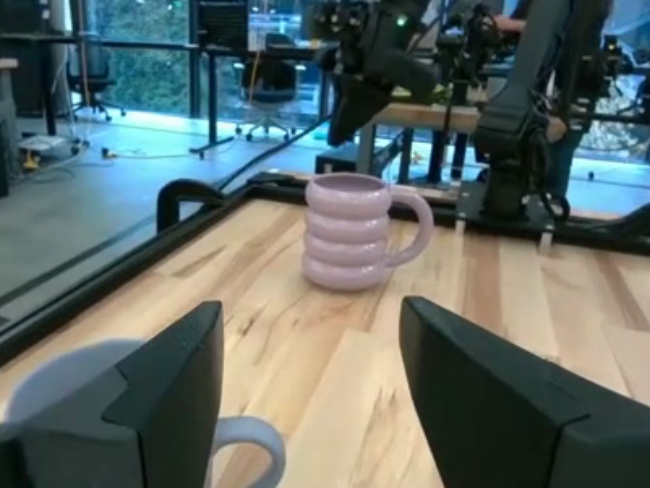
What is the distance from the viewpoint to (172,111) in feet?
16.064

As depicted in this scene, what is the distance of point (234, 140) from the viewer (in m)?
4.668

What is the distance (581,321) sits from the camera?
0.534 meters

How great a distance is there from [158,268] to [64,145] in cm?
372.5

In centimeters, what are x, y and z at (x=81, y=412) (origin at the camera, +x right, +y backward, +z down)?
(-2.8, -5.8, 2.0)

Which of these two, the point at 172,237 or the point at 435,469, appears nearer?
the point at 435,469

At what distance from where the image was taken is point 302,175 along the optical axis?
2.928 feet

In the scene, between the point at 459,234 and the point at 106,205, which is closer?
the point at 459,234

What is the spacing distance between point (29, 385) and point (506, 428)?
0.219 meters

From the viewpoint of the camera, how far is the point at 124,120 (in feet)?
16.685

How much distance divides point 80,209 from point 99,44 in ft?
8.606

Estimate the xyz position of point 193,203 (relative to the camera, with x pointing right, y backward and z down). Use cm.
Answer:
(-18.7, -72.4, -5.7)

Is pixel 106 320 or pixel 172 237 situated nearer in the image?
pixel 106 320

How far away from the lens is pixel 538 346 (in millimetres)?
485

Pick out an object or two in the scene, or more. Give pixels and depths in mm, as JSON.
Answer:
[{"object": "grey-blue mug", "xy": [68, 372], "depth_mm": 238}]

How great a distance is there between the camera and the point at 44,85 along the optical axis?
140.53 inches

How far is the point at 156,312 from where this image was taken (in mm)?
475

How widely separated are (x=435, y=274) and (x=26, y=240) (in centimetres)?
248.9
